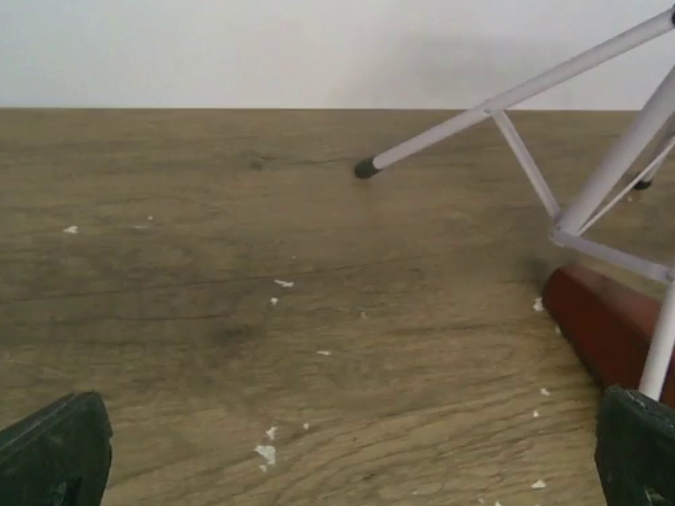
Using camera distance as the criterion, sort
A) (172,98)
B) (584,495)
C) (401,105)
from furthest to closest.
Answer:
(401,105), (172,98), (584,495)

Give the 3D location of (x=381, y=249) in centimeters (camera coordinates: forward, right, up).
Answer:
(49.0, 4.1, 0.3)

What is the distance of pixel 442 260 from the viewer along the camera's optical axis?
49.6cm

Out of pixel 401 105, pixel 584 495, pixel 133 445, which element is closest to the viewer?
pixel 133 445

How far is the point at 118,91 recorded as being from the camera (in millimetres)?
535

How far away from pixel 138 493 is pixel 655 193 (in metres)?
0.624

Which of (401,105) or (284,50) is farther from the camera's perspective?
(401,105)

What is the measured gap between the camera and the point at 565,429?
16.15 inches

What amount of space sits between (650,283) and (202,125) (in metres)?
0.491

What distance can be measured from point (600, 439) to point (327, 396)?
313mm

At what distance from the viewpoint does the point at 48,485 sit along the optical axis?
3.12 inches

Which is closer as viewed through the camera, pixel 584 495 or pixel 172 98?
pixel 584 495

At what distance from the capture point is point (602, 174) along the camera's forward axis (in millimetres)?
426

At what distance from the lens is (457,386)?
417mm

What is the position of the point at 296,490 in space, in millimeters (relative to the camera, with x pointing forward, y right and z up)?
(351, -27, -156)

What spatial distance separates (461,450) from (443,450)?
1.3cm

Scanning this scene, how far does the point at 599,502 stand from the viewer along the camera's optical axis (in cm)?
37.9

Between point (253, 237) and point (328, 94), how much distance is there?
8.55 inches

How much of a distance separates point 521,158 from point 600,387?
8.18 inches

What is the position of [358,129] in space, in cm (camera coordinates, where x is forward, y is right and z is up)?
(59.5, 2.4, 14.2)

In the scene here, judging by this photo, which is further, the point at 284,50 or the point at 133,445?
the point at 284,50

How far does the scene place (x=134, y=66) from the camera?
0.517 m

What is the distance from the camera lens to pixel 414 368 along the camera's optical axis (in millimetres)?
420
